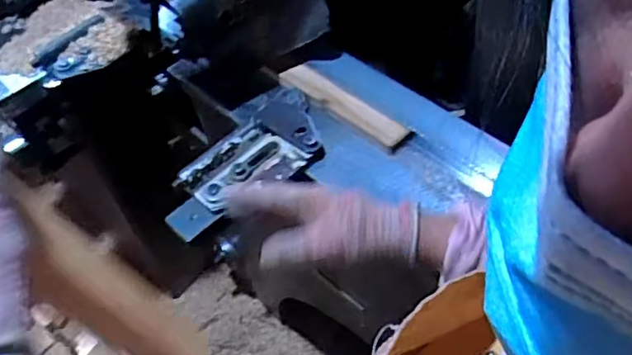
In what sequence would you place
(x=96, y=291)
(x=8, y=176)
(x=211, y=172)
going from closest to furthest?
(x=211, y=172) < (x=8, y=176) < (x=96, y=291)

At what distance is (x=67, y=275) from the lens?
1367mm

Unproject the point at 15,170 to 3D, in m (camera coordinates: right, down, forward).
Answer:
(-0.551, -0.013, 1.112)

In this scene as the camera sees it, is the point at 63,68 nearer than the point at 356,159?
No

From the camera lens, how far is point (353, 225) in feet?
1.76

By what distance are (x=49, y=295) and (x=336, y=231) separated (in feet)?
3.47

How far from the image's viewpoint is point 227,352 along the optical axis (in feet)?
4.89

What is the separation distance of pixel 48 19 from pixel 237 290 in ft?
2.57

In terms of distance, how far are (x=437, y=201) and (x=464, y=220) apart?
25.4 centimetres

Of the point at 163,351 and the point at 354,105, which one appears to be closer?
the point at 354,105

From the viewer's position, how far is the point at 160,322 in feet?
4.88

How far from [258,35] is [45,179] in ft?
1.84

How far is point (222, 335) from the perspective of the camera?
1.51 metres

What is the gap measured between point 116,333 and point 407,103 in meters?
0.97

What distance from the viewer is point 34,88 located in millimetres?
992

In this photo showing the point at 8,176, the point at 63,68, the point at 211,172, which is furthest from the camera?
the point at 8,176

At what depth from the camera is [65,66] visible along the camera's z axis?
0.99 metres

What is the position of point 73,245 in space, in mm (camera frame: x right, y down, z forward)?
(-539, 151, 1345)

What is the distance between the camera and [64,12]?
109.7 cm

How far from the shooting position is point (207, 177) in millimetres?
814

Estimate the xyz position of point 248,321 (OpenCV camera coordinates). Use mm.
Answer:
(-169, 361, 1520)

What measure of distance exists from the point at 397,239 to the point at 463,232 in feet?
0.19

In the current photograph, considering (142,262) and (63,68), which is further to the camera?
(142,262)
